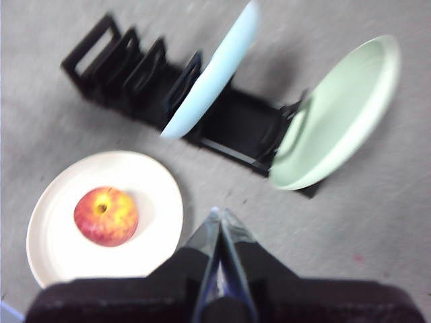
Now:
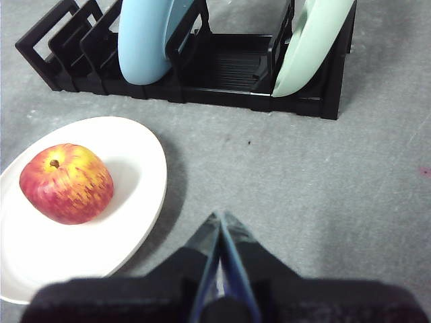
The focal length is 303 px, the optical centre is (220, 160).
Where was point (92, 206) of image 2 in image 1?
[124, 239]
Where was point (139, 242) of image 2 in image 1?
hidden
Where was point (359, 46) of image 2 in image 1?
hidden
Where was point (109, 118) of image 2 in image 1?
[138, 156]
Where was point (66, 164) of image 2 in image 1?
[112, 212]
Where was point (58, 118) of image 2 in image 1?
[88, 133]
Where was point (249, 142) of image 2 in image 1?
[245, 201]
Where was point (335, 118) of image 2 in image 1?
[311, 198]
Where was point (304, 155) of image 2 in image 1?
[282, 224]
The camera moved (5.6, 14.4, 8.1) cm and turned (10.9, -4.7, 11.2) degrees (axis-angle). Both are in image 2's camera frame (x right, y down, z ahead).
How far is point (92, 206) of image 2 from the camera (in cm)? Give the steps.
In image 1: (124, 239)
Lens distortion: small
Corrected for the turn = (124, 239) rotated by (-10.9, 4.7, -11.2) degrees = (168, 318)
Parallax in y = 318 − 206 = 112 px
Pixels from centre = 318 − 160 = 158 px
Depth = (focal length × move down − pixels from centre × move ahead) ÷ parallax = (303 × 14.4 − 158 × 8.1) ÷ 112 = (4363.2 − 1279.8) ÷ 112 = 3083.4 ÷ 112 = 27.5 cm
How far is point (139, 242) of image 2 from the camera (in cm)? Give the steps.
In image 1: hidden, so can't triangulate
Depth by eye ≈ 25.3 cm
